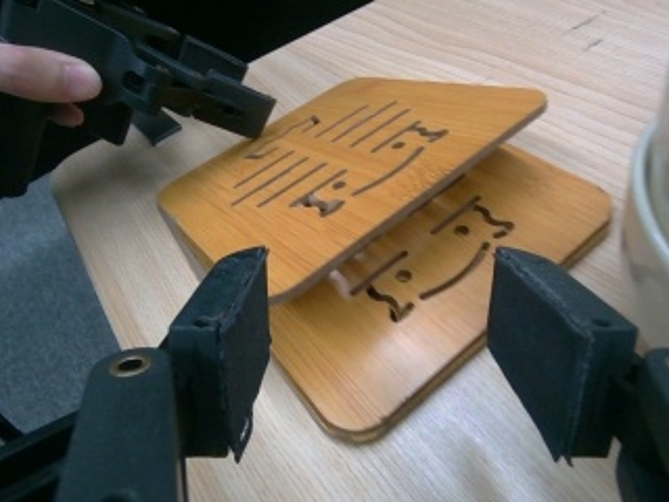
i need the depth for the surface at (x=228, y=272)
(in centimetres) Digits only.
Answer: 8.9
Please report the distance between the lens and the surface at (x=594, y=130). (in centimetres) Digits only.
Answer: 21.4
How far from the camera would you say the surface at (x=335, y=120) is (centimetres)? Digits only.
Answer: 23.0
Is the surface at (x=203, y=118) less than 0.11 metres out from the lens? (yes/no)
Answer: no
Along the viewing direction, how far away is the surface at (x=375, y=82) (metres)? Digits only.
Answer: 0.252
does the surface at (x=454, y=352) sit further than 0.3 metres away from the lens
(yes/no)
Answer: no
